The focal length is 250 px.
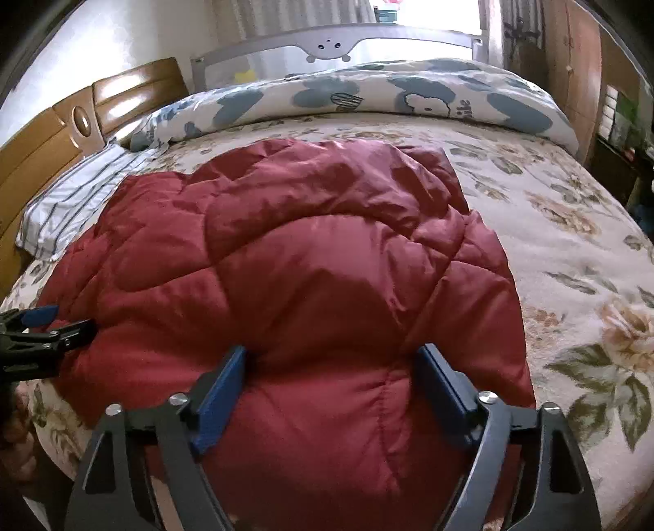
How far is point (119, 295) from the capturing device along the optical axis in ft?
0.390

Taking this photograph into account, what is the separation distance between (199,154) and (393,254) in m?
0.754

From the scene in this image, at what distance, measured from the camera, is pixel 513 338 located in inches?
4.07

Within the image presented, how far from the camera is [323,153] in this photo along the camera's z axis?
184 millimetres

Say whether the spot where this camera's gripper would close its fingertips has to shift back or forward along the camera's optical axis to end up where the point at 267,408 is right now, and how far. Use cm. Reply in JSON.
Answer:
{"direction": "back", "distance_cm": 3.5}

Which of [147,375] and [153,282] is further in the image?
[153,282]

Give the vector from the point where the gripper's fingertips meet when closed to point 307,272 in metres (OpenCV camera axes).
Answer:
(-0.013, -0.040, -0.012)

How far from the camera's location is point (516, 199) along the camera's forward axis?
0.324 metres

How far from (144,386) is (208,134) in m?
1.026

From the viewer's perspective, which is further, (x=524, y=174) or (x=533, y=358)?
(x=524, y=174)

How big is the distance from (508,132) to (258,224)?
36.33 inches

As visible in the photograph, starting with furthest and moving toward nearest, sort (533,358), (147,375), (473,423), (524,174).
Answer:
1. (524,174)
2. (533,358)
3. (147,375)
4. (473,423)

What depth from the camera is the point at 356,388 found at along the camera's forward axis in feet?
0.340

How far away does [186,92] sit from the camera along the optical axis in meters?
1.185

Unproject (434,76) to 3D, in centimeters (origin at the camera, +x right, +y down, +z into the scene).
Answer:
(36.9, -73.5, 63.1)

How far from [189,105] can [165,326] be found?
1193 mm

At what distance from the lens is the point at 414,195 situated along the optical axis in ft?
0.550

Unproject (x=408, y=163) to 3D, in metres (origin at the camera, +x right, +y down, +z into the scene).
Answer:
(0.061, -0.092, 0.179)

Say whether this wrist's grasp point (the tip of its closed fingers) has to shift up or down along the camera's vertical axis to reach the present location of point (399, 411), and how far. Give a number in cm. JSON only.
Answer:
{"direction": "down", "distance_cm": 2.1}

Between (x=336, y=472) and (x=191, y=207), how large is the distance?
0.637ft

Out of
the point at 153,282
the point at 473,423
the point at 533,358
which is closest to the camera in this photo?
the point at 473,423

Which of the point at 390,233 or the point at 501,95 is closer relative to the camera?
the point at 390,233

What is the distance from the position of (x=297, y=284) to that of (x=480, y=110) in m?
0.912

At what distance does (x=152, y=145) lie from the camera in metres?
0.810

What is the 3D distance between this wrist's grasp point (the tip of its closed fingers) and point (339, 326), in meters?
0.023

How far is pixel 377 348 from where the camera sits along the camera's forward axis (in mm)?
114

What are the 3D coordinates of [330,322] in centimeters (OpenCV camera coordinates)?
(-0.1, 1.9, 11.3)
